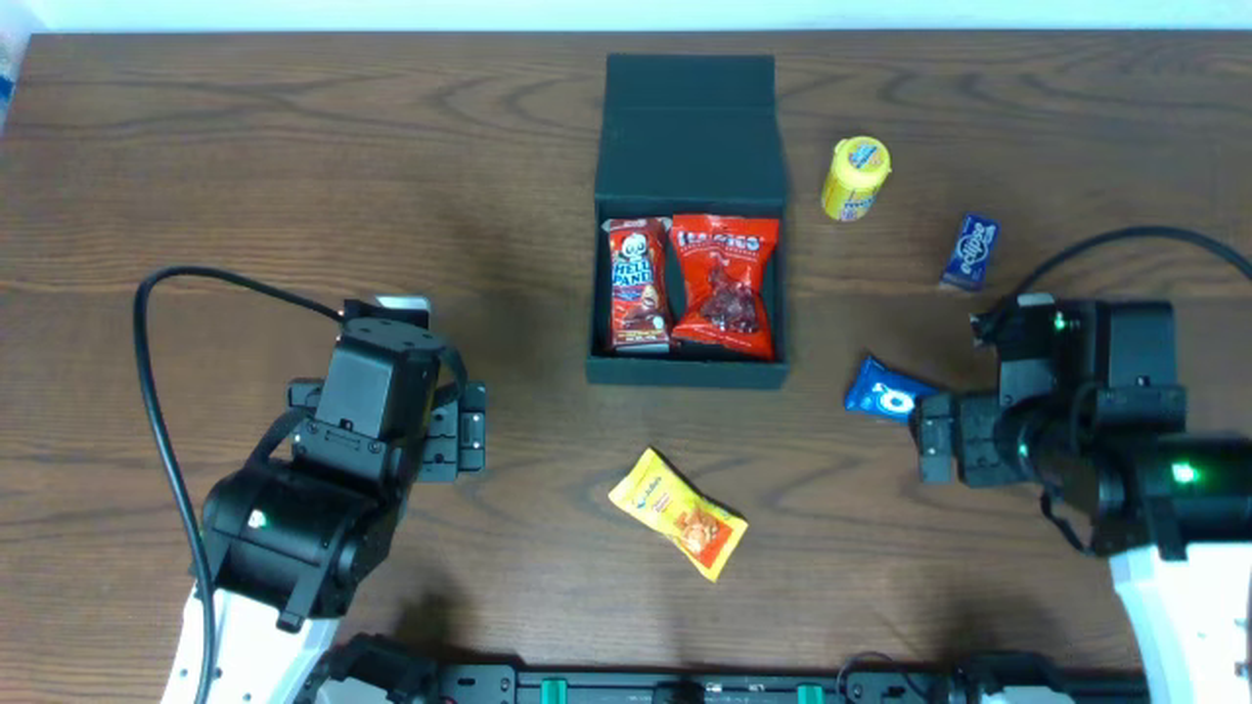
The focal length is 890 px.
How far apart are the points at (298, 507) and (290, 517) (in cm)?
0.6
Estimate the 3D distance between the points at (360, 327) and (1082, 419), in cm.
43.6
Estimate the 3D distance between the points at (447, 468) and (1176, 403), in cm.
45.8
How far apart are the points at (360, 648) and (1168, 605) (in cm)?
55.8
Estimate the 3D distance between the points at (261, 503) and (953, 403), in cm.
46.2
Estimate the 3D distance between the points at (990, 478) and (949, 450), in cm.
3.4
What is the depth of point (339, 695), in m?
0.660
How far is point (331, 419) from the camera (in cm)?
49.1
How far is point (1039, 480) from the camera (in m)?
0.580
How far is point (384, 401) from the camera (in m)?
0.489
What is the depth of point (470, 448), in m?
0.651
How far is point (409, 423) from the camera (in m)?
0.517
